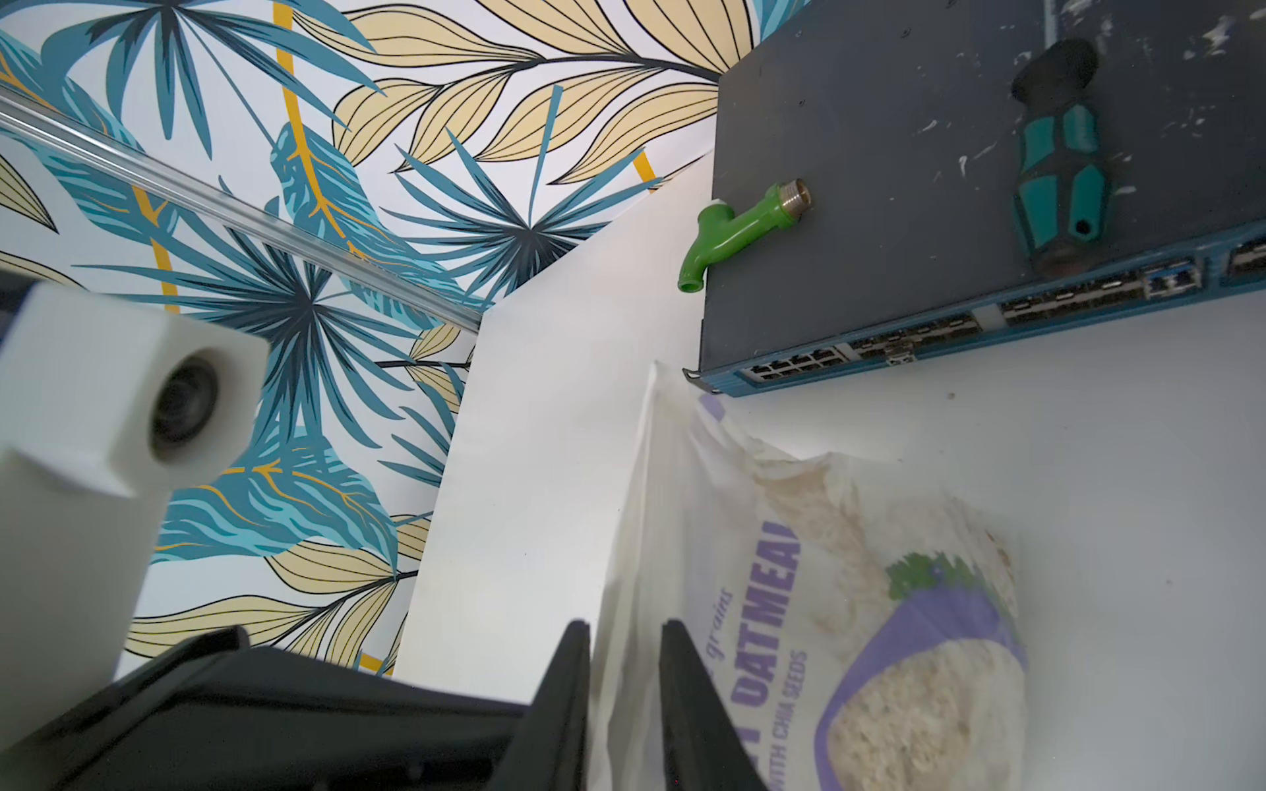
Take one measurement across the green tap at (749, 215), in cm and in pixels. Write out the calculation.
Real size: about 9.5 cm
Opposite edges: (683, 262), (800, 180)
Apparent size = sqrt((800 - 683)^2 + (262 - 180)^2) = 143 px
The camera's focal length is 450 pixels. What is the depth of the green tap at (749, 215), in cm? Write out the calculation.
Distance = focal length * real size / apparent size = 450 * 9.5 / 143 = 29.9 cm
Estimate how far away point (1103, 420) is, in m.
0.194
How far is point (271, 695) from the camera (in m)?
0.089
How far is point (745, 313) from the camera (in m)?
0.307
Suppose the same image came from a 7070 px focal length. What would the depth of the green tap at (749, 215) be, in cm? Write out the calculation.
Distance = focal length * real size / apparent size = 7070 * 9.5 / 143 = 469.7 cm
